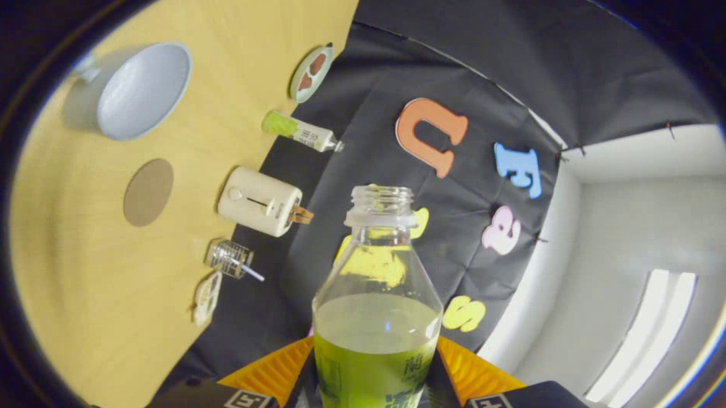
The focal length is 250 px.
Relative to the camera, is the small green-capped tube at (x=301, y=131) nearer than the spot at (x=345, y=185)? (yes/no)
yes
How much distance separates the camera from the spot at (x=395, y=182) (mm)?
approximately 867 millimeters
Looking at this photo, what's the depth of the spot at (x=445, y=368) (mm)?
approximately 85 millimeters
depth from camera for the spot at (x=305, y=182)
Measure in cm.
approximately 80.0 centimeters
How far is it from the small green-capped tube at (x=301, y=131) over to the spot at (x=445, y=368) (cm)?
approximately 57.5 centimeters
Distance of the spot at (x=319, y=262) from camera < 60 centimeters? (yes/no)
no
